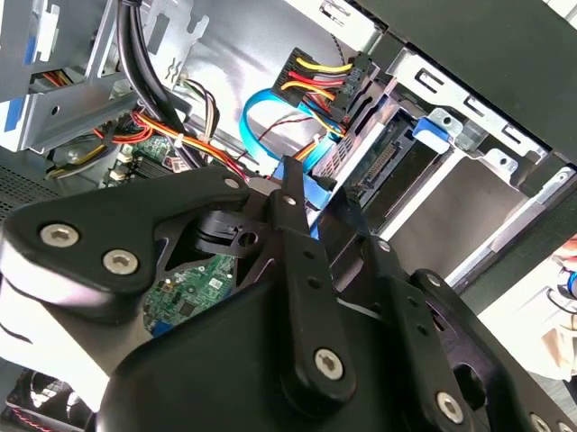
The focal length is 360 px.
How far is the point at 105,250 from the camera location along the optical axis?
0.223ft

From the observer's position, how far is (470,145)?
0.171 m

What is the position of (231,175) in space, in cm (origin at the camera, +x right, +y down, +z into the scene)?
(-1.8, -1.3, 11.6)

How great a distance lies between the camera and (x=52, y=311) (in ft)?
0.206

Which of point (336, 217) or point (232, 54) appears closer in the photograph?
point (336, 217)

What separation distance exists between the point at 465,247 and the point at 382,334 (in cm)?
15.2

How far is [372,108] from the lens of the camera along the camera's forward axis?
0.211m

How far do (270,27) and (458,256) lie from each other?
0.225m

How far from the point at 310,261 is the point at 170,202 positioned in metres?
0.038

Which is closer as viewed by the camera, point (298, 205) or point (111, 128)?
point (298, 205)

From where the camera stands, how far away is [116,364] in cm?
6.1

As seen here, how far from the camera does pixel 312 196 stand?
0.150 metres

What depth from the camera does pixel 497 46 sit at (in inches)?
5.29

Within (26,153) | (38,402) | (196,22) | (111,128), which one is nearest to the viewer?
(196,22)

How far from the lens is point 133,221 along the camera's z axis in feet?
0.256

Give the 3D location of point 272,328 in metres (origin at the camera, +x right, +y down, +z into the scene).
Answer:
(-0.003, 0.024, 0.074)

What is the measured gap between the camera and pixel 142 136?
290 millimetres

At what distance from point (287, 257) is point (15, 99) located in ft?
0.503

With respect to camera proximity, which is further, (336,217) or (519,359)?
(519,359)

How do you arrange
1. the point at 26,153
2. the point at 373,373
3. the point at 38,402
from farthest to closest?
the point at 26,153 > the point at 38,402 > the point at 373,373

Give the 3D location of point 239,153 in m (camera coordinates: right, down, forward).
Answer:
(-0.046, -0.059, 0.344)

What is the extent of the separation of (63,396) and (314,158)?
31.1 centimetres

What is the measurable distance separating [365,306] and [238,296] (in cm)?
4.3
